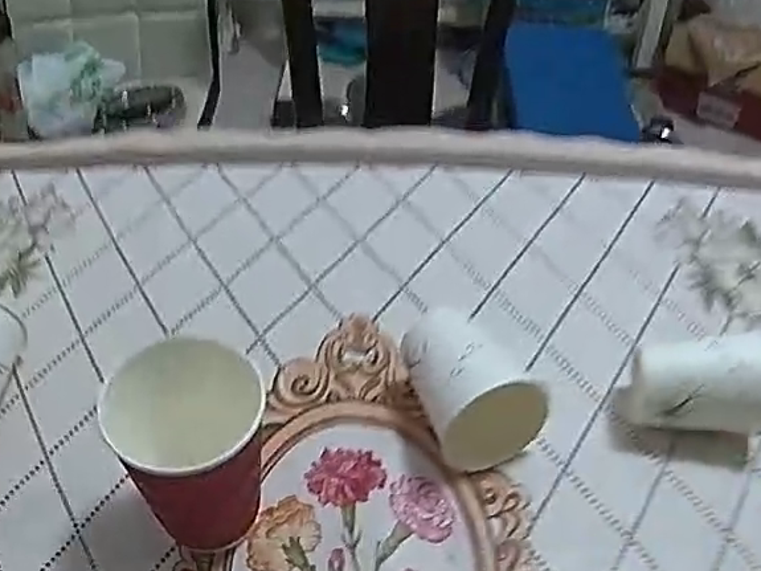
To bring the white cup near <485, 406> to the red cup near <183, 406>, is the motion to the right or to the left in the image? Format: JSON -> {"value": "left"}
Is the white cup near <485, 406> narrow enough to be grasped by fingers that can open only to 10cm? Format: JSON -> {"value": true}
